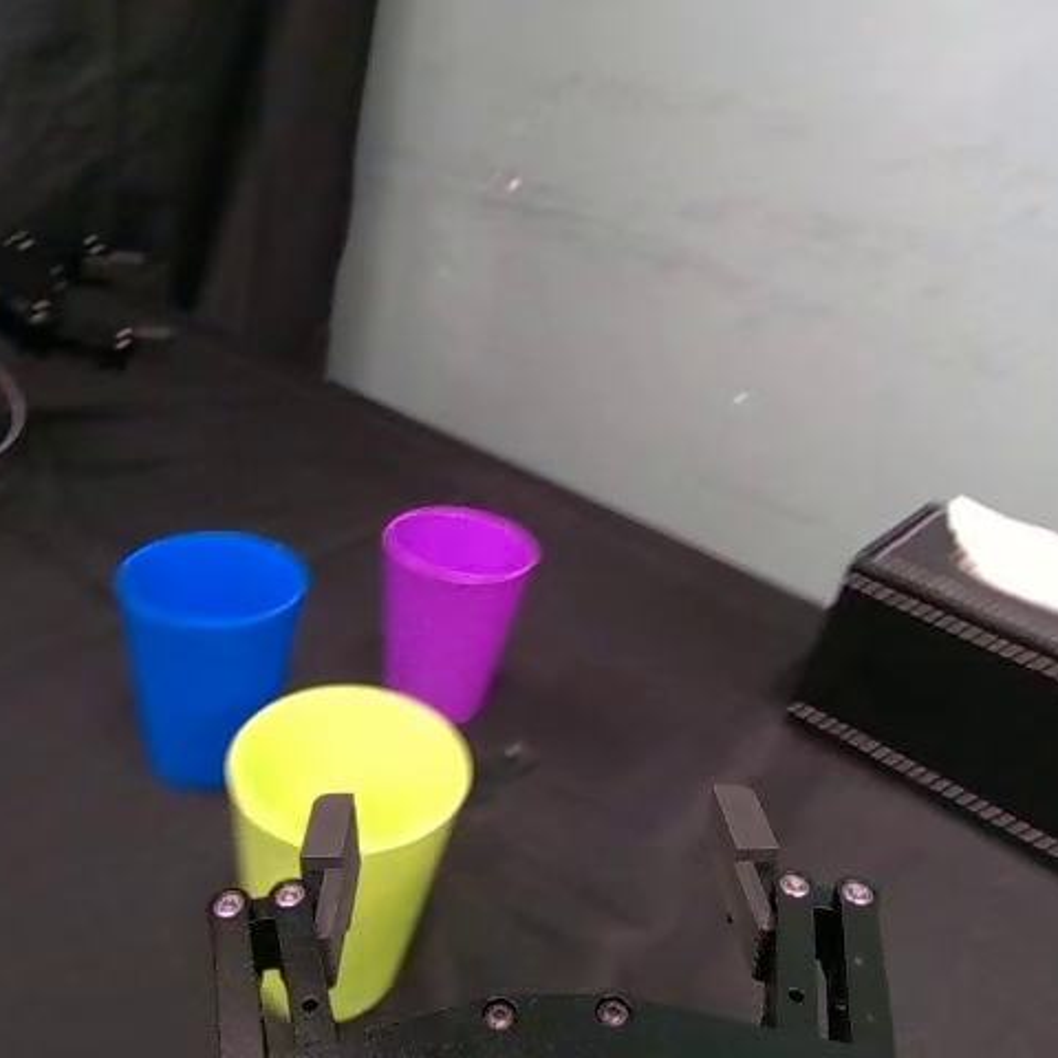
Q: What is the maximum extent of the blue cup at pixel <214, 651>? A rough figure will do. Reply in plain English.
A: 96 mm or so.
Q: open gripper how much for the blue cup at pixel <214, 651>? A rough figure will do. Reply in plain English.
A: Maybe 54 mm.
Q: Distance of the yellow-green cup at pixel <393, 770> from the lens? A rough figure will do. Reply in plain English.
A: It's roughly 266 mm from the lens.
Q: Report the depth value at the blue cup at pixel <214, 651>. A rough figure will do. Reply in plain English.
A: The blue cup at pixel <214, 651> sits about 285 mm away.
